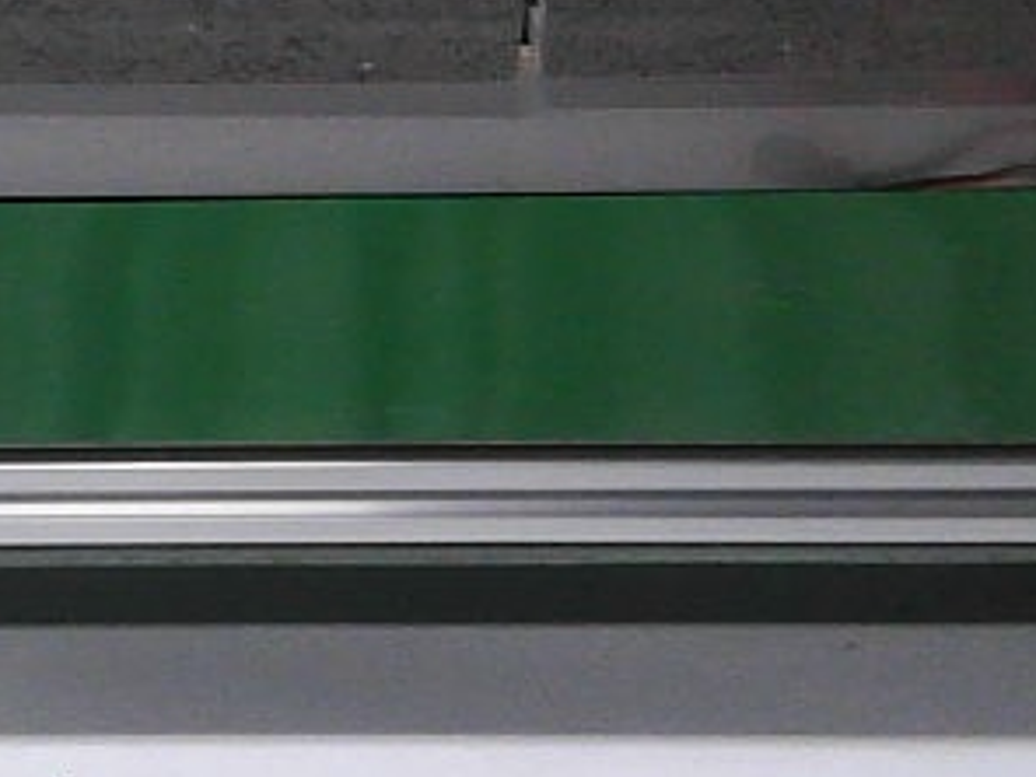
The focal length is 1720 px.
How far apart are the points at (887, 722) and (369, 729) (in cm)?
11.5
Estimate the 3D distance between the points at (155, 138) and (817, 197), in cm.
29.2
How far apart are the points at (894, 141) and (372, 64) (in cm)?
20.8
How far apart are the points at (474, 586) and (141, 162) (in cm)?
31.0
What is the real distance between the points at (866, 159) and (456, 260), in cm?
29.8
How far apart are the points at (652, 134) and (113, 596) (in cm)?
34.1
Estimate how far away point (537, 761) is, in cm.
37.3
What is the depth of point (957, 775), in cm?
36.4
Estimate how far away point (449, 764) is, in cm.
37.2
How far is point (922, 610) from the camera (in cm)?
42.2
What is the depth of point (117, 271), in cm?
45.0
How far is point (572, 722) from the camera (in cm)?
38.4
